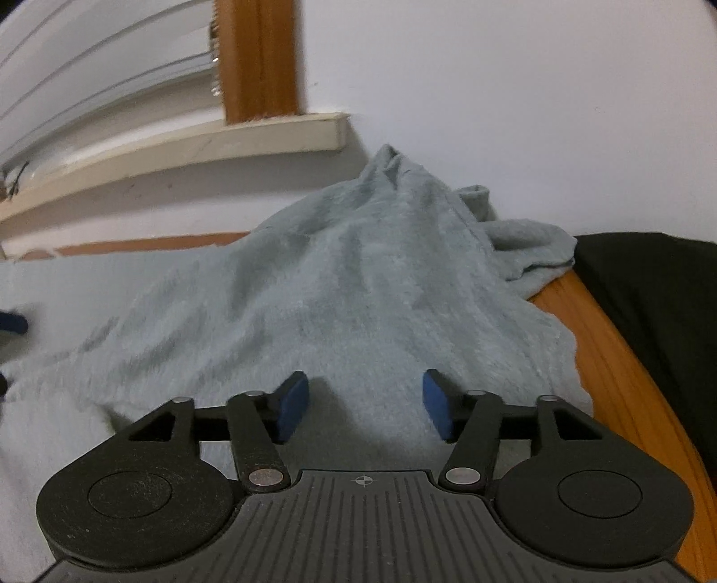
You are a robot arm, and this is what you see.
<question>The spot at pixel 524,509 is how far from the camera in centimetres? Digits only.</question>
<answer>4.5</answer>
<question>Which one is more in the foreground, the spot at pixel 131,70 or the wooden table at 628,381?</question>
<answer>wooden table at 628,381</answer>
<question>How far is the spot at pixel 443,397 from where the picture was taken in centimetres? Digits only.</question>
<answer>10.2</answer>
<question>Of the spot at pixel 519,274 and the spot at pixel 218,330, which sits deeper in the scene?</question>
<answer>spot at pixel 519,274</answer>
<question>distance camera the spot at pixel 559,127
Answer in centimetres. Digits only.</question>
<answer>23.7</answer>
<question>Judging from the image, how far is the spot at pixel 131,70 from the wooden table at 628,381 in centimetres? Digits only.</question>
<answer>53.2</answer>
